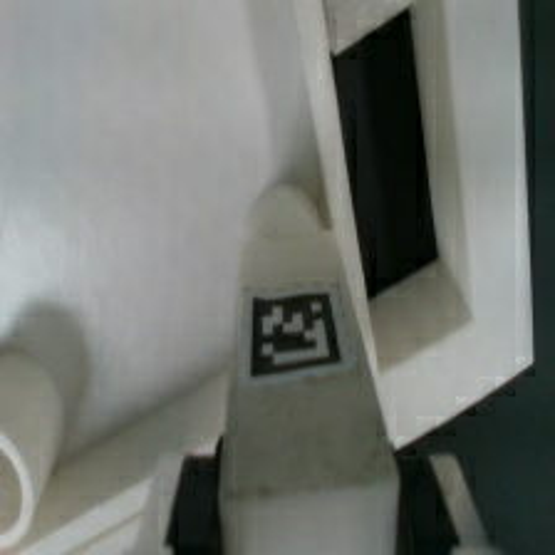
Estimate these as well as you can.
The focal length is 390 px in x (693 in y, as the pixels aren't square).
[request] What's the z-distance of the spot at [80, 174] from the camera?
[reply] Approximately 5.5 inches.
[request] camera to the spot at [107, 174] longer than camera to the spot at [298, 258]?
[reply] yes
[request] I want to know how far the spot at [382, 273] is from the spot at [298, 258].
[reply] I'd say 2.6 inches.
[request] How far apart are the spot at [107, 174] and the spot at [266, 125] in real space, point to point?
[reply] approx 2.3 inches
